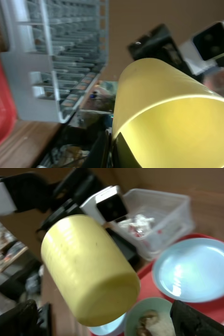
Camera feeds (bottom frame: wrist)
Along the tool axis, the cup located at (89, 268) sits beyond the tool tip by 0.7 inches.
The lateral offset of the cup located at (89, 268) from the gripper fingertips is 0.4 inches left.
